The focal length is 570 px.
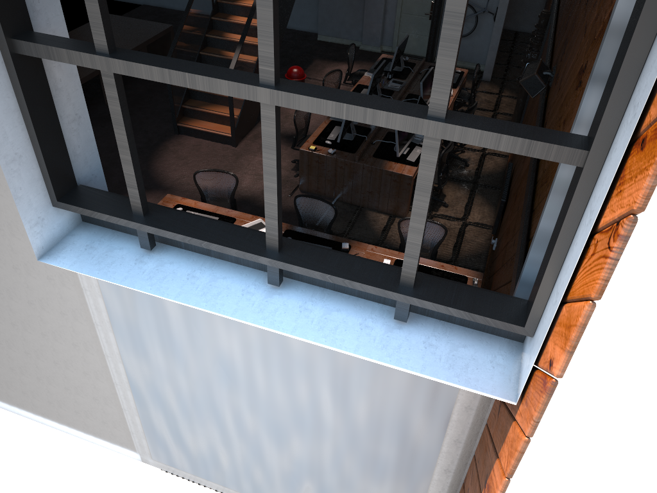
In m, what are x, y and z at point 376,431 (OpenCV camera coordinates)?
(0.32, 1.23, 3.77)

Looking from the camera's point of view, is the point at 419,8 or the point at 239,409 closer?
the point at 239,409

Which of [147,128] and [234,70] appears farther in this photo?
[147,128]

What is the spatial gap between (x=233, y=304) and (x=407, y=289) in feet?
2.68

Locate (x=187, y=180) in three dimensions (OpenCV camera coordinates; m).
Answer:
(-2.24, -1.05, 9.00)

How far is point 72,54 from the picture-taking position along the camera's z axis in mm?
2248

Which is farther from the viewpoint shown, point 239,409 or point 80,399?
point 80,399

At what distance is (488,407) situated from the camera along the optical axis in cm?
324

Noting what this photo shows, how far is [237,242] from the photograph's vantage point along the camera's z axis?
2.61 metres

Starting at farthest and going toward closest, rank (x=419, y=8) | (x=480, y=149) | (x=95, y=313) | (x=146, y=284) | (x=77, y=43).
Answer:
1. (x=419, y=8)
2. (x=480, y=149)
3. (x=95, y=313)
4. (x=146, y=284)
5. (x=77, y=43)

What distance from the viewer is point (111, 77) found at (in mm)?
2283

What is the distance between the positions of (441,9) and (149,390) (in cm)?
1091

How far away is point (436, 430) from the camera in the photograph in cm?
354

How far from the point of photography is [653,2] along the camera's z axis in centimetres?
147

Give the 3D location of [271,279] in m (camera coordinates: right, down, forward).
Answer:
(-0.27, 0.16, 2.69)

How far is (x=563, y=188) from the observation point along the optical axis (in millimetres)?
2293

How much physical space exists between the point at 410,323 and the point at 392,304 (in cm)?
13

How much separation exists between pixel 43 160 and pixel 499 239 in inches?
225

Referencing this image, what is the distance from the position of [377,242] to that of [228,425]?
4156 millimetres

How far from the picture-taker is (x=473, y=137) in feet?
6.20

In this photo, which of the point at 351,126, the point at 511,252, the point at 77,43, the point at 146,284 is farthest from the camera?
the point at 351,126

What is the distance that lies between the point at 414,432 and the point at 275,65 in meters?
2.54

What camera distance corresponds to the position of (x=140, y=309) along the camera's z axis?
384cm
